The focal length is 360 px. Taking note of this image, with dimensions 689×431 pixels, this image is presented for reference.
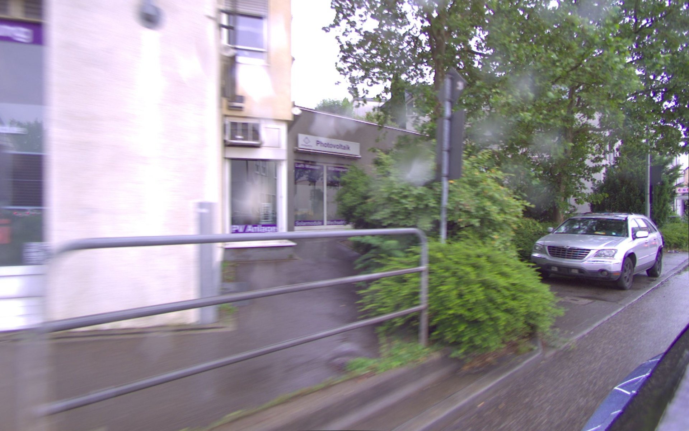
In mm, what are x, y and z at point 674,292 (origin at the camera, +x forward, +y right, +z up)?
(7469, 7016, -1627)

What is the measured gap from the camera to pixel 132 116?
3595mm

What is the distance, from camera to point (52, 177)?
11.0 feet

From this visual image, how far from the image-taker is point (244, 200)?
25.7 ft

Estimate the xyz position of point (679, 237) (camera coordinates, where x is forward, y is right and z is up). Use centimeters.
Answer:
(1648, 1573, -118)

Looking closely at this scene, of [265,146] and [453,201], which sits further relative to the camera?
[265,146]

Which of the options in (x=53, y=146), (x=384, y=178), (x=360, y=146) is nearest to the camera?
(x=53, y=146)

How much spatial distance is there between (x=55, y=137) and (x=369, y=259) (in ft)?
12.8

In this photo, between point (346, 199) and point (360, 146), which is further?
point (360, 146)

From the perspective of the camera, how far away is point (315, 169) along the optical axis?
14138 millimetres

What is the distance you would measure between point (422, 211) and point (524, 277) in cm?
549

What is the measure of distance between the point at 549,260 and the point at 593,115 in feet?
11.9

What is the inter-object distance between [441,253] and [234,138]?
16.3 feet

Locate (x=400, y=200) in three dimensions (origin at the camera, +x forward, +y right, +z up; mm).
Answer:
(4980, 851, 139)

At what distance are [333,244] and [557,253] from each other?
223 inches

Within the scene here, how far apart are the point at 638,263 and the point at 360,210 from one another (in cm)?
652

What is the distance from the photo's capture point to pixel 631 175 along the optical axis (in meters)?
18.1

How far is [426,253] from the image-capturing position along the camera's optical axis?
440 cm

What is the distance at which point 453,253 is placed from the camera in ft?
13.4

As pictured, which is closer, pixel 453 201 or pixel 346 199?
pixel 453 201

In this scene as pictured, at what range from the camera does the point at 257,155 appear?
772cm

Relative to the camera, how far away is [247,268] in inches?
266

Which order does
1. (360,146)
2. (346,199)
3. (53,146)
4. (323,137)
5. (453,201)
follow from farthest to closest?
(360,146)
(323,137)
(346,199)
(453,201)
(53,146)
